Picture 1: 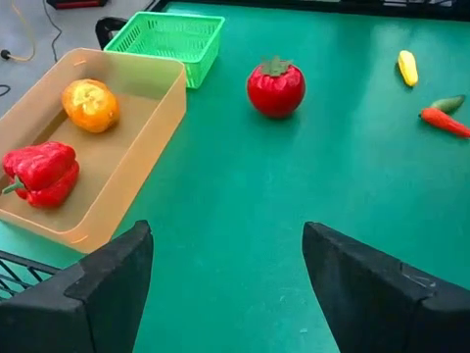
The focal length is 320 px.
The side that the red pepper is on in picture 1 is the left.
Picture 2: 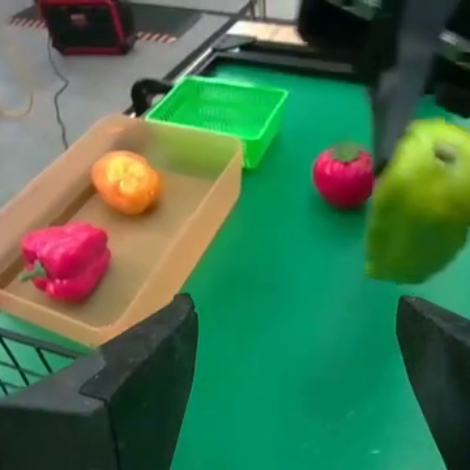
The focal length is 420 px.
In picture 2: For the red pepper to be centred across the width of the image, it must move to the right.
